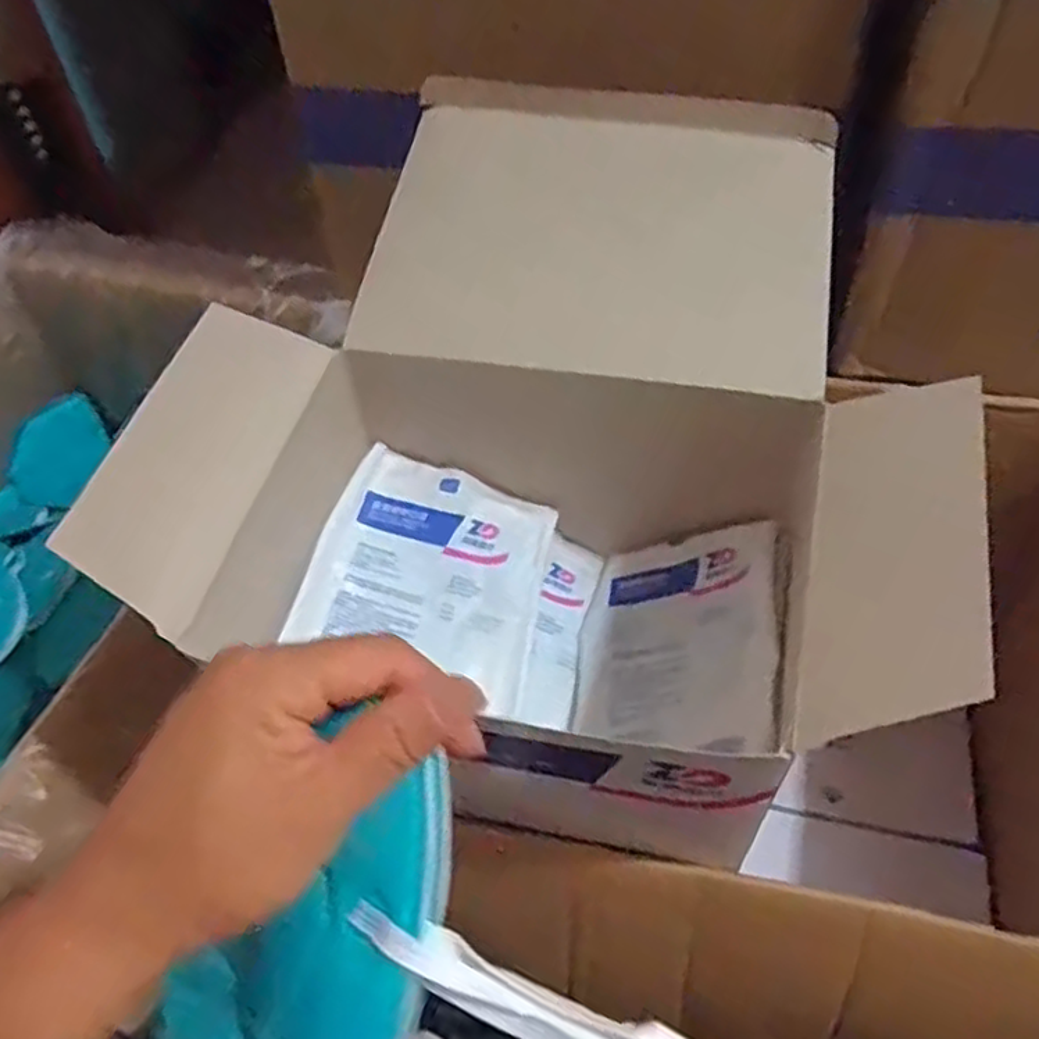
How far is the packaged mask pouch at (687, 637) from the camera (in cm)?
50.5
